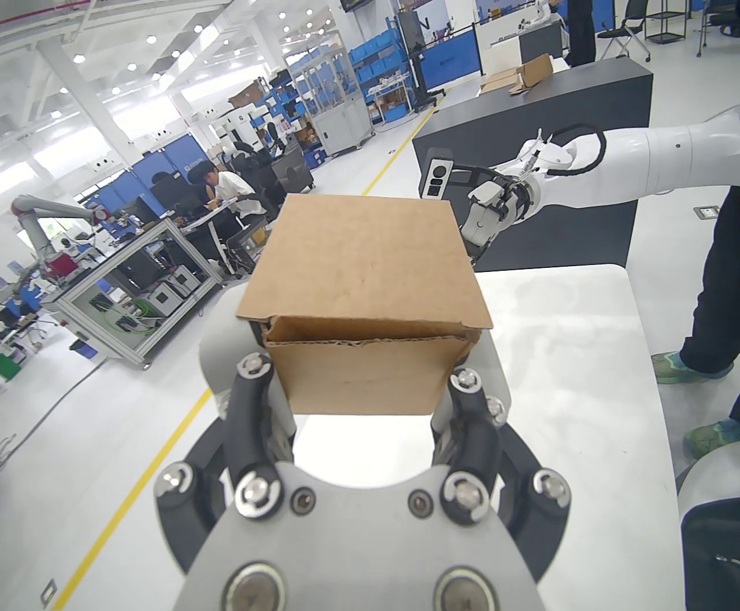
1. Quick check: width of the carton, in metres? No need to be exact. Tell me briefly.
Edge to edge, the carton spans 0.09 m.
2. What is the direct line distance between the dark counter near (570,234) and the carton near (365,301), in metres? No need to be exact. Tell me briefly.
The dark counter and the carton are 1.32 m apart.
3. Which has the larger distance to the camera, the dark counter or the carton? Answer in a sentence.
In this photo, of the dark counter and the carton, the more distant one is the dark counter.
